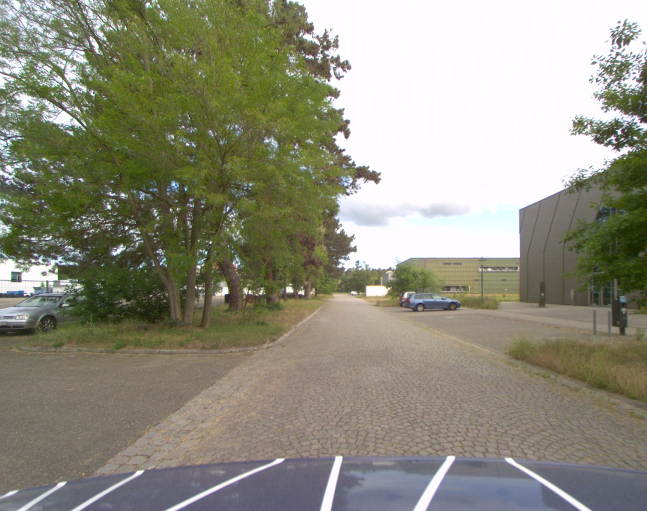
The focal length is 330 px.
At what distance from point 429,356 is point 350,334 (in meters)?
4.71

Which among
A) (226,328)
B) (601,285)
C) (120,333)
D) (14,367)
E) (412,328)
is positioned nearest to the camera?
(601,285)

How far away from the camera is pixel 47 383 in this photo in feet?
20.1

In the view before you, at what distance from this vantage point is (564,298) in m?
27.1

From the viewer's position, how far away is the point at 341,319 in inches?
771

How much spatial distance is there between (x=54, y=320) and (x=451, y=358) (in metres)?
13.6

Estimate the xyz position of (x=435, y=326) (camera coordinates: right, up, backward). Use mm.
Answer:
(5789, -3633, -16342)

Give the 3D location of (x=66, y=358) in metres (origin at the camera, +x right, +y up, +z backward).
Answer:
(-6.46, -2.62, -8.48)

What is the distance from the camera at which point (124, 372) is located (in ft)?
23.1

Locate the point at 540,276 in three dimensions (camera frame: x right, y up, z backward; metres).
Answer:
(20.99, -2.10, -30.87)

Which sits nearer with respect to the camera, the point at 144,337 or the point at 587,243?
the point at 587,243

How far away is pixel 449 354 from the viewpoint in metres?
8.83

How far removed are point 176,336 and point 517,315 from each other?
19.6 meters

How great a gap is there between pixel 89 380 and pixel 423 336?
10.3 m

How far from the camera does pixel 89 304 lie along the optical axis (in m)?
11.0

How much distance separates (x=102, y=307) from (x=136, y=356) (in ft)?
17.1

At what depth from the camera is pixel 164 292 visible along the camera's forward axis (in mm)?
12623

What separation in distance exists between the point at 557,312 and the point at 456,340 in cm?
1491

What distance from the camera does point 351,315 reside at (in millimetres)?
22997

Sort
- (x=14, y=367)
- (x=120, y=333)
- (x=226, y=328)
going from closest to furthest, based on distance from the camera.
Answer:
(x=14, y=367) < (x=120, y=333) < (x=226, y=328)

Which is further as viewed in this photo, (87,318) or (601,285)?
(87,318)

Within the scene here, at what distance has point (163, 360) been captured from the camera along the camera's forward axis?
828 cm

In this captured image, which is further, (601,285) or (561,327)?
(561,327)
